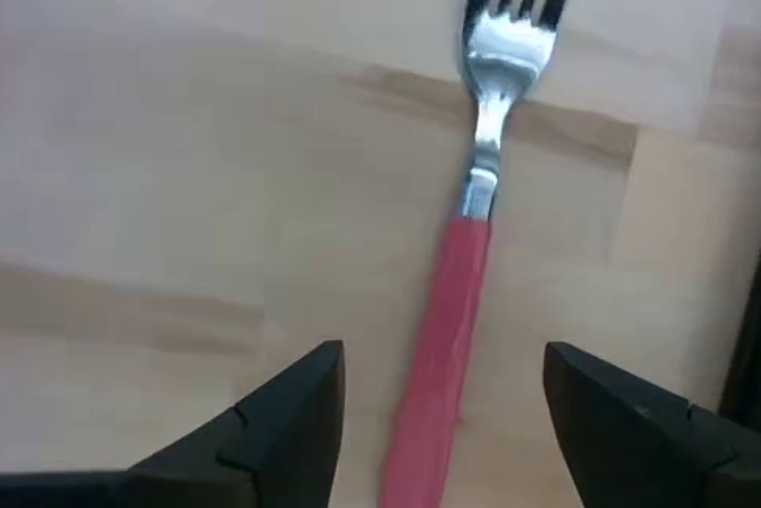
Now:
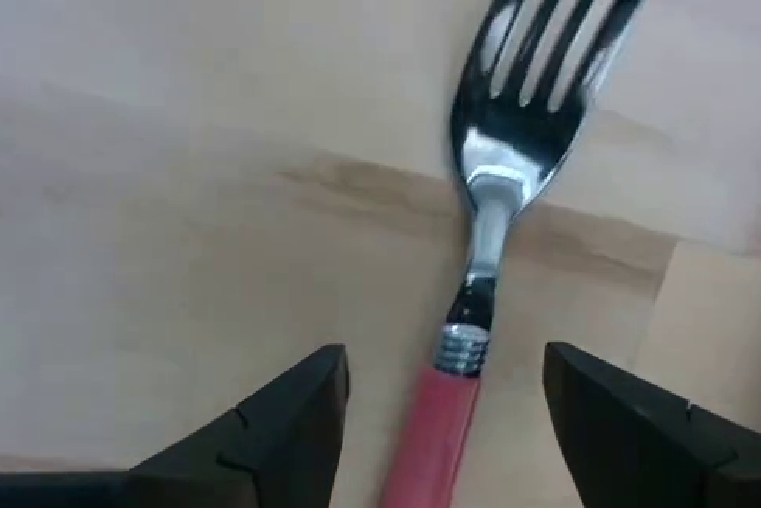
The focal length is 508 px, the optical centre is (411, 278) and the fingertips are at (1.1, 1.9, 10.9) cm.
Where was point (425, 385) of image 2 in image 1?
[449, 231]
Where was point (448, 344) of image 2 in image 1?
[465, 195]
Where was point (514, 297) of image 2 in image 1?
[514, 169]
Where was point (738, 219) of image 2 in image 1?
[689, 111]
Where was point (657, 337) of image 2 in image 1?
[631, 211]
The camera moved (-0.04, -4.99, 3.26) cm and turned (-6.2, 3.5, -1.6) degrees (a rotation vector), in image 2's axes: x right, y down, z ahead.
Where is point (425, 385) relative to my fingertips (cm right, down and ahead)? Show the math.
Match in image 1: (449, 231)
Lens distortion: small
Corrected for the turn = (449, 231) rotated by (6.2, -3.5, 1.6) degrees = (420, 176)
Shift in y = 176 - 385 = -209 px
Pixels from centre = 176 - 278 = -102 px
Depth = (focal length * move down - pixels from centre * move ahead) / shift = (508 * (-4.99) - (-102) * 3.26) / (-209) = (-2534.92 - (-332.52)) / (-209) = -2202.4 / (-209) = 10.5 cm
Right of the camera = (x - centre x) * depth / focal length = (425 - 411) * 10.5 / 508 = 0.3 cm
Down from the camera = (y - centre y) * depth / focal length = (385 - 278) * 10.5 / 508 = 2.2 cm
Offset = (right, down, depth) - fingertips = (0.3, 2.2, 10.5) - (1.1, 1.9, 10.9) = (-0.8, 0.3, -0.4) cm
Between the fingers? yes
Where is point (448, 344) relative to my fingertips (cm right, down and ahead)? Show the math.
Match in image 1: (465, 195)
Lens distortion: small
Corrected for the turn = (465, 195) rotated by (6.2, -3.5, 1.6) degrees = (438, 139)
Shift in y = 139 - 344 = -205 px
Pixels from centre = 139 - 278 = -139 px
Depth = (focal length * move down - pixels from centre * move ahead) / shift = (508 * (-4.99) - (-139) * 3.26) / (-205) = (-2534.92 - (-453.14)) / (-205) = -2081.78 / (-205) = 10.2 cm
Right of the camera = (x - centre x) * depth / focal length = (448 - 411) * 10.2 / 508 = 0.7 cm
Down from the camera = (y - centre y) * depth / focal length = (344 - 278) * 10.2 / 508 = 1.3 cm
Offset = (right, down, depth) - fingertips = (0.7, 1.3, 10.2) - (1.1, 1.9, 10.9) = (-0.4, -0.6, -0.7) cm
Between the fingers? yes
